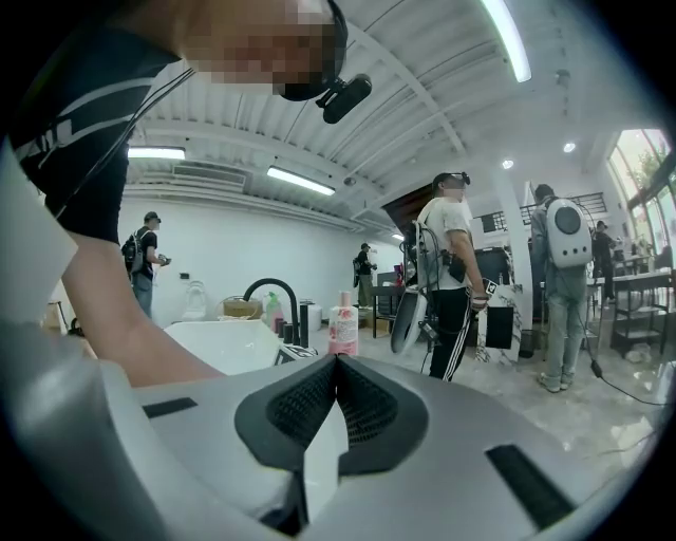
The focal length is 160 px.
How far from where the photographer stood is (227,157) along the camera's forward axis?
193.0 cm

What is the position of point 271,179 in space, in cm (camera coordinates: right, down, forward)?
(-130.7, -184.2, 267.1)

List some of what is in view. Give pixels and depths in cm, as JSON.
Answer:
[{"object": "tub", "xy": [212, 343], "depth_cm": 90.3}, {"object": "bottle", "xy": [340, 327], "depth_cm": 30.6}]

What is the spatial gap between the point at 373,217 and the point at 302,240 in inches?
78.56

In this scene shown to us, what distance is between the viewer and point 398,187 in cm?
271.6

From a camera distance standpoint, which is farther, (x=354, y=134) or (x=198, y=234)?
(x=198, y=234)

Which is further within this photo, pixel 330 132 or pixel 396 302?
pixel 396 302

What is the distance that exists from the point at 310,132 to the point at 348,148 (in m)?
0.63

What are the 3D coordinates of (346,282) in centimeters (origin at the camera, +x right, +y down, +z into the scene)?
(22.1, 25.7, 443.8)

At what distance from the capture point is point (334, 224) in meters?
4.21

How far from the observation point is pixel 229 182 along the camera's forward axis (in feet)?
7.54

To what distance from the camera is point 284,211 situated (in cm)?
332.1

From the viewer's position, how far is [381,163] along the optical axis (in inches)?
92.70

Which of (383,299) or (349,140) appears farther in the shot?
(383,299)

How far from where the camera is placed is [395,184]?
2768mm

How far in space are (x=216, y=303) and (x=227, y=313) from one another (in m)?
1.08

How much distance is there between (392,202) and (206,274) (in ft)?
14.01

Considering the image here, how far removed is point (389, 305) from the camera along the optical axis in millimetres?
2948
